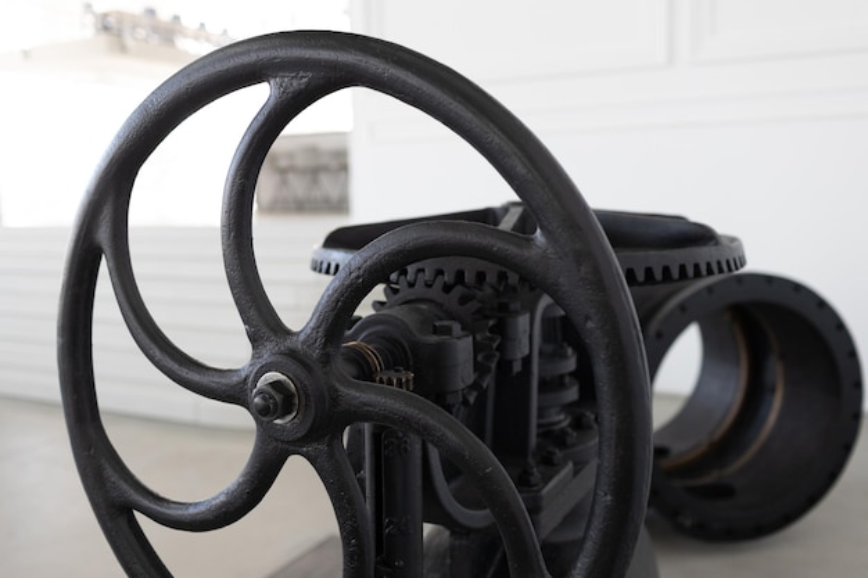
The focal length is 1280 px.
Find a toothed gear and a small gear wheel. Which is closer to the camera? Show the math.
Toothed gear: pixel (623, 229), depth ≈ 153.5 cm
Small gear wheel: pixel (455, 309), depth ≈ 130.3 cm
Comparison: 130.3 < 153.5
Closer to the camera: small gear wheel
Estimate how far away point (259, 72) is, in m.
1.105
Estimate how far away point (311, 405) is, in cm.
110.0
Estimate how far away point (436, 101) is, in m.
1.042
